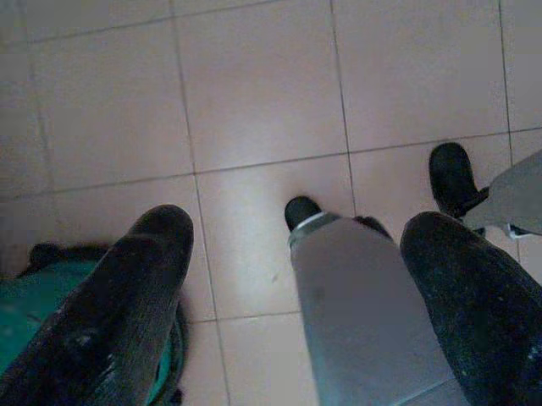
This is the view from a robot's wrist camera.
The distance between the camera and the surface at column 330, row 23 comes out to 59 centimetres.
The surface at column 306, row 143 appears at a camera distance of 63 centimetres.
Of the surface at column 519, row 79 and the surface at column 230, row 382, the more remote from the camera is the surface at column 230, row 382.
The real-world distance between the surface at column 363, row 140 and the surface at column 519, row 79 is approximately 28 centimetres.
